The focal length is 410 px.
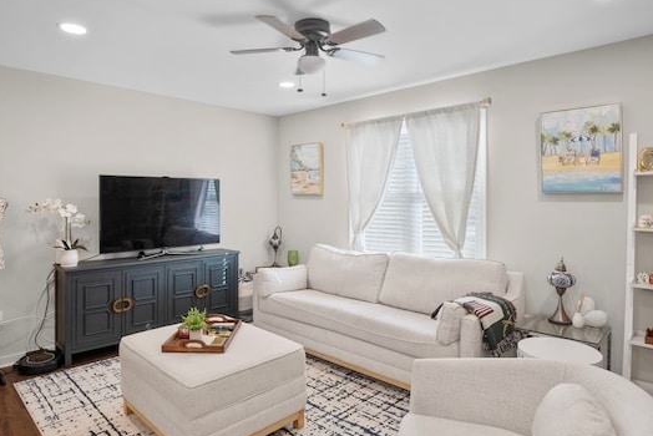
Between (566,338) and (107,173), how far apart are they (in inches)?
163

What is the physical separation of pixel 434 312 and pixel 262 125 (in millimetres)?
3351

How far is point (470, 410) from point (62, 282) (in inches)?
128

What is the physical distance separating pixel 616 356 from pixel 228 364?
2750 mm

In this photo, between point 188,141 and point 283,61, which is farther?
point 188,141

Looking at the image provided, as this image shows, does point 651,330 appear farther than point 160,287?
No

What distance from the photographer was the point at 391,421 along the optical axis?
2663mm

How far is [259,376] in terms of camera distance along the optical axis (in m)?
2.31

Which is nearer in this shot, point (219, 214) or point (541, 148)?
point (541, 148)

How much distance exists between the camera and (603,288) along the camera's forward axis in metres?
3.09

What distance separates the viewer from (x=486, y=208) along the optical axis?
12.1ft

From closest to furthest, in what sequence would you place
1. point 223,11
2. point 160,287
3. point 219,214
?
point 223,11 → point 160,287 → point 219,214

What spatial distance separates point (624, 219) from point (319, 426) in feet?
8.28

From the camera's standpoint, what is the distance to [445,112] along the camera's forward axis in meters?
3.85

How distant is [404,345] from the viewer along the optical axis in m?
2.96

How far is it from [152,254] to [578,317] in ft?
12.4

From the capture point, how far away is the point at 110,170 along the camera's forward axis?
4.03m

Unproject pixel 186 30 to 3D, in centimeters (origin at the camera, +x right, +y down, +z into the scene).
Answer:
(-93, -124, 268)

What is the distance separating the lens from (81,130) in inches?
151

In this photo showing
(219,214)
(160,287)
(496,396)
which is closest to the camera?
(496,396)

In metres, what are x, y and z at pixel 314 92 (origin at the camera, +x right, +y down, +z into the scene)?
(-0.13, -1.32, 4.32)

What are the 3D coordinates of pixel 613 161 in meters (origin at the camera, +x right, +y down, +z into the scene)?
(2.04, -0.41, 2.99)

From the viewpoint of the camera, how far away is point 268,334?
276 centimetres
